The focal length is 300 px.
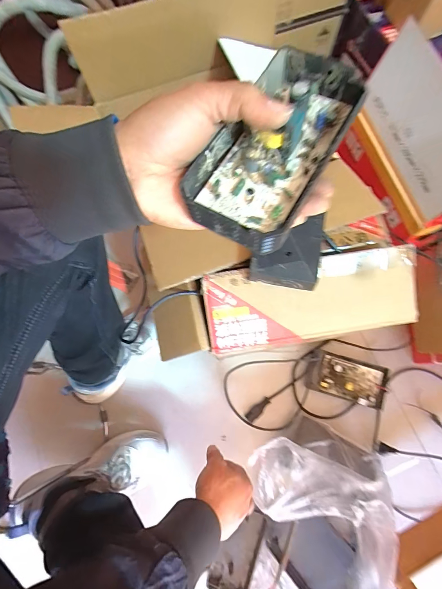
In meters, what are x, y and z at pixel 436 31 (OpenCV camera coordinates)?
(0.379, -0.462, 0.536)

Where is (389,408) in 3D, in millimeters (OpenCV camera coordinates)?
(373, 253, 674)

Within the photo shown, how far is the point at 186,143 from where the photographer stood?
210mm

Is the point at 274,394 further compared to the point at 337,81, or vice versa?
the point at 274,394

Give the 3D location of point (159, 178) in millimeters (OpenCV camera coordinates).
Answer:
(-44, -83, 218)

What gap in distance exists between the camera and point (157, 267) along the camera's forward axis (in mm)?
454

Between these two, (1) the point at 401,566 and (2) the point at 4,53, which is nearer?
(1) the point at 401,566

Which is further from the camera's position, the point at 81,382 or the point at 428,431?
the point at 428,431

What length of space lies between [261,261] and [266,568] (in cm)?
60.6

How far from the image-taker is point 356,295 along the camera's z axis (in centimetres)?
45.1

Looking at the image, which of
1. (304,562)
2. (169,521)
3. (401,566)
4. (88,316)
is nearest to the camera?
(169,521)

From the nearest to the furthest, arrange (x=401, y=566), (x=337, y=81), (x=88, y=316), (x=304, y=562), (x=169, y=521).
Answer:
(x=337, y=81), (x=169, y=521), (x=88, y=316), (x=401, y=566), (x=304, y=562)

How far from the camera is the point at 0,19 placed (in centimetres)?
63.3

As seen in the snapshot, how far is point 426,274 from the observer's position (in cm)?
55.1

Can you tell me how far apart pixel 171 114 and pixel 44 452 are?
731mm

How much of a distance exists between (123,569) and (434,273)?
610 millimetres

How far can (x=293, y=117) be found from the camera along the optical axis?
20.2 cm

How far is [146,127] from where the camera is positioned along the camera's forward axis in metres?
0.198

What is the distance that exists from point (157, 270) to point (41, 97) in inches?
24.86

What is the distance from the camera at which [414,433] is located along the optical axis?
2.173 ft

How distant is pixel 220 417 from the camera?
0.692m

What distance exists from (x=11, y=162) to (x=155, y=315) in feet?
1.104

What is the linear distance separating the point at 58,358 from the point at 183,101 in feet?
1.578
